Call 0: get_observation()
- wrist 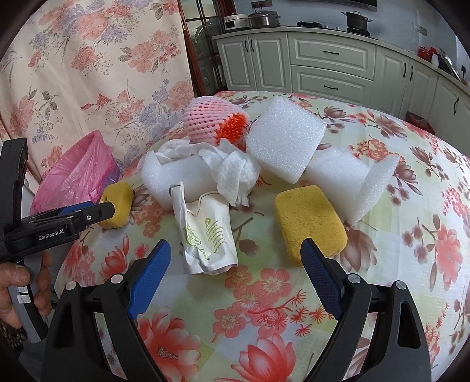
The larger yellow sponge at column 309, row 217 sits 13.7 cm from the camera.
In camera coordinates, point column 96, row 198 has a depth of 25.0 cm.
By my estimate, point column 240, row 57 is 141.1 cm from the camera.
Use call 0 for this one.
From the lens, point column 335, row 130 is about 24.9 cm away.
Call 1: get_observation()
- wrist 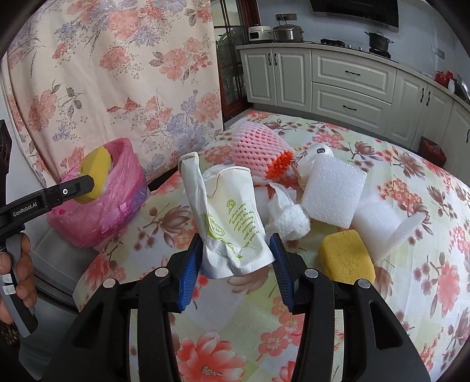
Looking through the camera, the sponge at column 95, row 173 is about 15.5 cm away.
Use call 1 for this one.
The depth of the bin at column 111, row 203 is 25.3 cm.
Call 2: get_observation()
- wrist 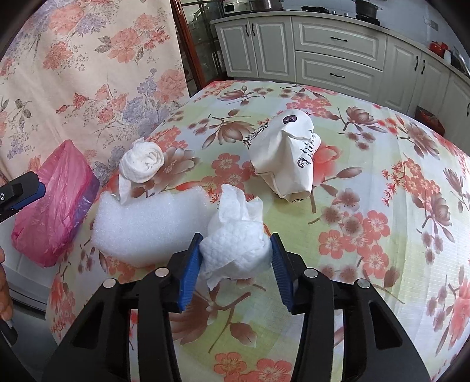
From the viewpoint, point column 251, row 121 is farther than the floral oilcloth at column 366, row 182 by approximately 8.5 cm.
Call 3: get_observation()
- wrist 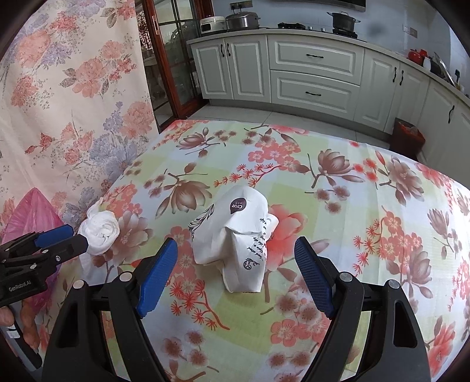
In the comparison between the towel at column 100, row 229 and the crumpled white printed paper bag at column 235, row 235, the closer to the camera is the crumpled white printed paper bag.
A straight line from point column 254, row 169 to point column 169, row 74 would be 174.6 cm long.
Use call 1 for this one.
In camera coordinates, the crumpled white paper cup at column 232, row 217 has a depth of 11.2 cm.
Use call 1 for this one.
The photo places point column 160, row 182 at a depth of 59.1 cm.
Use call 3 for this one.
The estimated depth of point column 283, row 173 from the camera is 21.1 cm.
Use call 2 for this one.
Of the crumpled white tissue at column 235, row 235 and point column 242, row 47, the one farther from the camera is point column 242, row 47.
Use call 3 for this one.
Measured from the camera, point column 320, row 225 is 16.2 cm away.
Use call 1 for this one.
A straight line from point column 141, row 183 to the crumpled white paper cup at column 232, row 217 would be 29.1 cm long.
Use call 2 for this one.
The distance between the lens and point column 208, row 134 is 23.5 cm.
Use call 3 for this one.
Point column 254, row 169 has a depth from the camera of 22.2 cm.
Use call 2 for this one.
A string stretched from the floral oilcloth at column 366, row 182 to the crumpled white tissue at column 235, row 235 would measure 14.3 cm.
